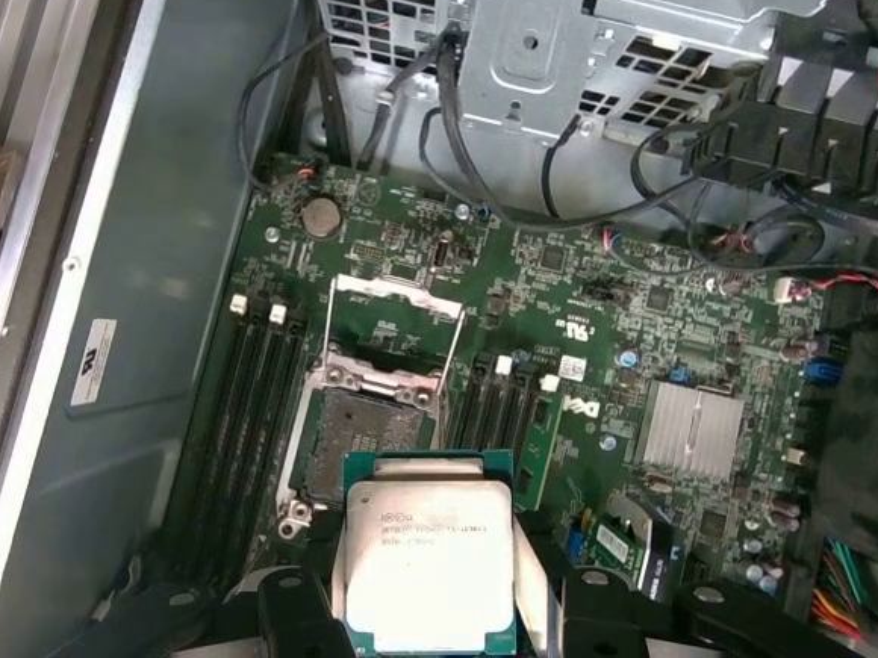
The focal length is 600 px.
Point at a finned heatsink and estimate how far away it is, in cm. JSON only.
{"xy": [697, 431], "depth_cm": 29.8}
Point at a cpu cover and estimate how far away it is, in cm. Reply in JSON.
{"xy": [392, 316], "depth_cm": 31.4}
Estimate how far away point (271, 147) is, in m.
0.330
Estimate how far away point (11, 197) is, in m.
0.342
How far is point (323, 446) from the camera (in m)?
0.307
